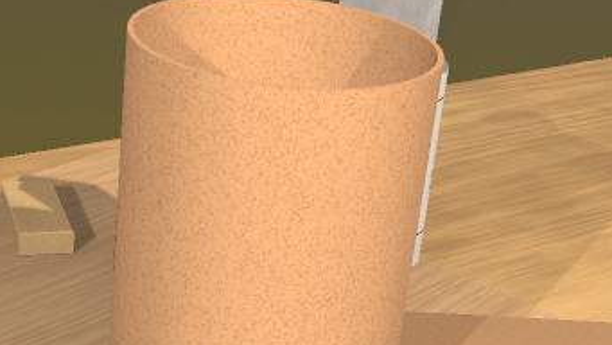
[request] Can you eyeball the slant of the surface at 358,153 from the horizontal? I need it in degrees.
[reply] 90 degrees
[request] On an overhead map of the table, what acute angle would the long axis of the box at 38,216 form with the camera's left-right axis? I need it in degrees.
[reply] 71 degrees
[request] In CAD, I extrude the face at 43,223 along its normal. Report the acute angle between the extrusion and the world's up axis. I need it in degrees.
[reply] 1 degree
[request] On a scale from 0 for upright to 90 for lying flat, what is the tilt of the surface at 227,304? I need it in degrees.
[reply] 0 degrees
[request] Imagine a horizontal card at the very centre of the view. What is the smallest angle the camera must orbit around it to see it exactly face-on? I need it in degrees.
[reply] 68 degrees
